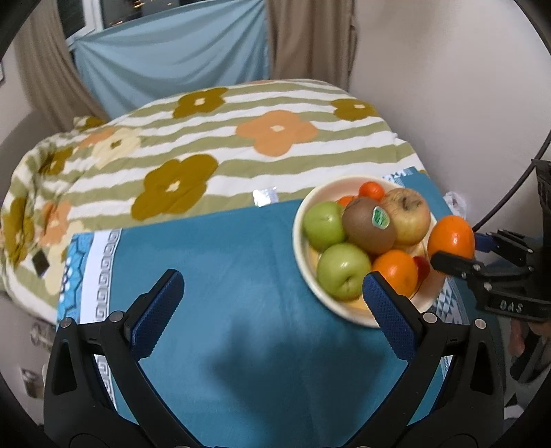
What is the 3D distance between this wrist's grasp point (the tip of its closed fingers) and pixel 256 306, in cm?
10.4

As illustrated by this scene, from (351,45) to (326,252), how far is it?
134.3 centimetres

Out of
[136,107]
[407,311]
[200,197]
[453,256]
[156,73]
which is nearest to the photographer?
[407,311]

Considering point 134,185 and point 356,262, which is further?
point 134,185

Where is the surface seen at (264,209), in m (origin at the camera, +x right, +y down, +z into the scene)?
(-0.013, -0.002, 0.292)

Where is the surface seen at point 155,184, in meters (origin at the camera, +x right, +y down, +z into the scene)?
(-0.371, -0.082, 0.587)

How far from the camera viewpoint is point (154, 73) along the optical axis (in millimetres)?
1001

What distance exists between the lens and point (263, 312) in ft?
0.67

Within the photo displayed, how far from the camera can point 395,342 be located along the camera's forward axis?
6.7 centimetres

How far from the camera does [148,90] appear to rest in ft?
3.50

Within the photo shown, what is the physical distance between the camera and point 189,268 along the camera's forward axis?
0.771 ft

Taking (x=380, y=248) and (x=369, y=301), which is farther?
(x=380, y=248)

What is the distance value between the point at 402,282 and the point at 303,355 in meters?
0.12

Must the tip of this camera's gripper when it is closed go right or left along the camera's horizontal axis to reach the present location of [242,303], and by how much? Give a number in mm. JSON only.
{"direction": "left", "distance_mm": 34}

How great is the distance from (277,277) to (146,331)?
175 millimetres

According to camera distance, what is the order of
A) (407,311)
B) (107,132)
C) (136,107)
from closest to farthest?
(407,311)
(107,132)
(136,107)

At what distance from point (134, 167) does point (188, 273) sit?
2.057 ft

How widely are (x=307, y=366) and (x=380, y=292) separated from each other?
0.456 ft

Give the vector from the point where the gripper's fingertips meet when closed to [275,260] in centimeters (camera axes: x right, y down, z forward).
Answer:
(0.2, 2.2, 11.1)

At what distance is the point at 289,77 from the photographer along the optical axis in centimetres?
115.6

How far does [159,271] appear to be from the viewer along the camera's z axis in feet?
0.76

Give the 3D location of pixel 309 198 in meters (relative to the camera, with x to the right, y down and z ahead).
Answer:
(0.042, -0.015, 0.251)

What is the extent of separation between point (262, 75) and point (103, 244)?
142.0 cm

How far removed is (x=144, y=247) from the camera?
0.25 metres

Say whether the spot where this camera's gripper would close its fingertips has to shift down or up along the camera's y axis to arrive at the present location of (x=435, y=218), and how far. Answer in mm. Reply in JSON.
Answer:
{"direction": "up", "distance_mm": 23}

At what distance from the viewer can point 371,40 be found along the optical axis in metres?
0.79
